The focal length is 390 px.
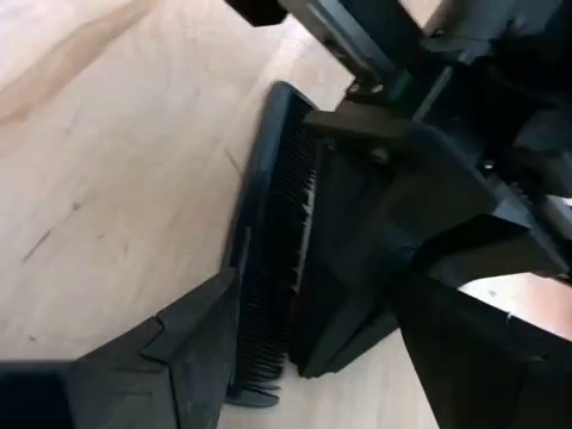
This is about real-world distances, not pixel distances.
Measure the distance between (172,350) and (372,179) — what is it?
2.82 inches

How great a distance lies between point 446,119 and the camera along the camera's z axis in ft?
0.320

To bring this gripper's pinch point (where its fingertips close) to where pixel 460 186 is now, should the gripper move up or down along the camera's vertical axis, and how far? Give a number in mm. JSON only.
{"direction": "up", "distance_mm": 27}

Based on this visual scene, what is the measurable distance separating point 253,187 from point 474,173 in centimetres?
7.3

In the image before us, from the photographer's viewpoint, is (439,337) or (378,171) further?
(378,171)

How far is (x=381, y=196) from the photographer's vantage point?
106 mm

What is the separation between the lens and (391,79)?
96mm

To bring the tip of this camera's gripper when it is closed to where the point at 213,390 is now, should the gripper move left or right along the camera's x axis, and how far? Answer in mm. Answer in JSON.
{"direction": "left", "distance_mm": 24}

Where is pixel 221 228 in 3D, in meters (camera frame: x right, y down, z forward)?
(-0.023, 0.005, 0.135)

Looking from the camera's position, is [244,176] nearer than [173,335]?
No

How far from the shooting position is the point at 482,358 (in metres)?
0.069

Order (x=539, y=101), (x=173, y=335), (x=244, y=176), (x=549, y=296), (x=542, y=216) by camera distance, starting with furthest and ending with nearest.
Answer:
(x=549, y=296) → (x=244, y=176) → (x=542, y=216) → (x=539, y=101) → (x=173, y=335)

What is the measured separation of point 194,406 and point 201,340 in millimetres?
11

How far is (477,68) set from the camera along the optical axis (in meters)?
0.095

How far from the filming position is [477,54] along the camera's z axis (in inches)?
3.66

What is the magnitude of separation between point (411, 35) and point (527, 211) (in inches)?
2.34

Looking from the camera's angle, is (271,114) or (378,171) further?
(271,114)

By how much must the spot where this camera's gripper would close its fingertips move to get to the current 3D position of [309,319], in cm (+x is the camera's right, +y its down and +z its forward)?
(-0.2, 1.3, 1.2)

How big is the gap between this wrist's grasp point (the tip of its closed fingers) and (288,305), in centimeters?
2.5

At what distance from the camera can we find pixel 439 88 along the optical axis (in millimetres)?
95

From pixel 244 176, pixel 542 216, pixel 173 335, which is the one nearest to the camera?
pixel 173 335

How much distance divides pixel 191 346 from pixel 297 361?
2.79 inches

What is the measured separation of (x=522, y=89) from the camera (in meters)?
0.094

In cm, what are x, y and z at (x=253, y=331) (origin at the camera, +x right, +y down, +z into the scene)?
(-1.0, 3.6, 11.9)

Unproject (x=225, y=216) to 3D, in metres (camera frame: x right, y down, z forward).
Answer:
(-0.021, 0.001, 0.137)

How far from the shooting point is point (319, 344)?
119mm
